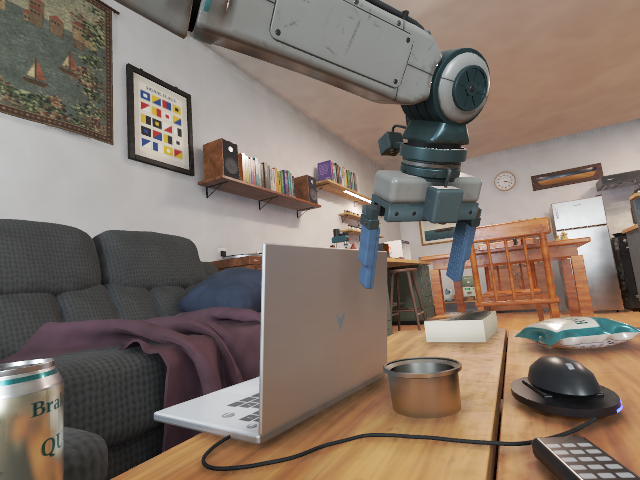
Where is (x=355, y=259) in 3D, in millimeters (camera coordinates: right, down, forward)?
(52, 29, 545)

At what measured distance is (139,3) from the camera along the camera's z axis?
236 millimetres

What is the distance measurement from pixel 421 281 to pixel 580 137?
3.116m

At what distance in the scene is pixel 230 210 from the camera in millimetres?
2781

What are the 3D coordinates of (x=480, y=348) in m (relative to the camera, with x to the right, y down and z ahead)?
(0.343, 0.232, 0.788)

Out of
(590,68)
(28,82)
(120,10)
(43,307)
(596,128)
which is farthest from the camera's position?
(596,128)

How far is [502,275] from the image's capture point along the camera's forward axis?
5361 mm

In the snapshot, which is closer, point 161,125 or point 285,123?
point 161,125

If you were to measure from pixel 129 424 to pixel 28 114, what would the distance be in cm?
159.3

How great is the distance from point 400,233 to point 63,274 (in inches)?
222.68

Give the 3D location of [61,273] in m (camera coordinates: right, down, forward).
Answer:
(-0.949, 0.123, 1.354)

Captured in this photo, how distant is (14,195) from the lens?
5.260 feet

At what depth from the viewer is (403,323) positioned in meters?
5.147

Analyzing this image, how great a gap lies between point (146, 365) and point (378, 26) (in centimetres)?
88.9

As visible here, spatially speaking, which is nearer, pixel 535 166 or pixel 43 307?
pixel 43 307

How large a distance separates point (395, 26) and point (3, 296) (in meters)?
1.440

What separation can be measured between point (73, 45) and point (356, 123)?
301.6 cm

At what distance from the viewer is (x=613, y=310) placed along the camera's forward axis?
186.31 inches

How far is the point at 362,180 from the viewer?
5254 mm

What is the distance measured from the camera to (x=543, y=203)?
17.907ft

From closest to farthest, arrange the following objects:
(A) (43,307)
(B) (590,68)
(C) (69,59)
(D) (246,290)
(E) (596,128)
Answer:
(A) (43,307)
(D) (246,290)
(C) (69,59)
(B) (590,68)
(E) (596,128)

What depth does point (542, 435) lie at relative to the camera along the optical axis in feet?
1.190

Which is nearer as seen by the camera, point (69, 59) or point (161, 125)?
point (69, 59)
